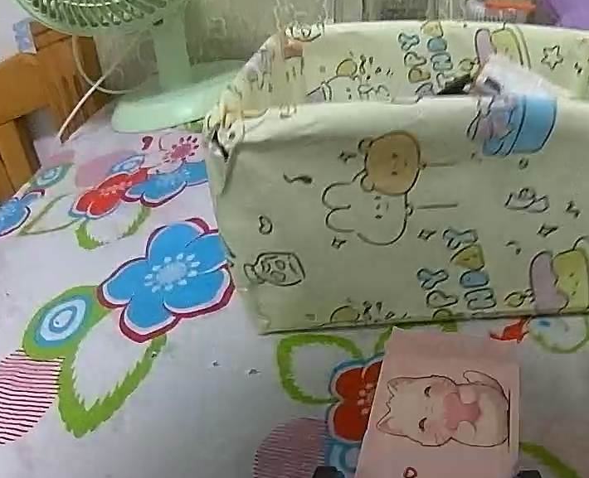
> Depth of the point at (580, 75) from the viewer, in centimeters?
approximately 26.8 cm
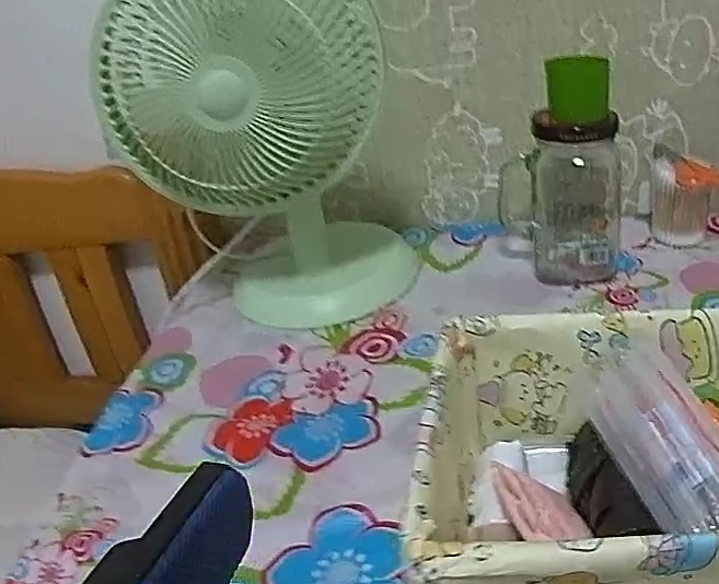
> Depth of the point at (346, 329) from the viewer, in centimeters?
approximately 55.5 cm
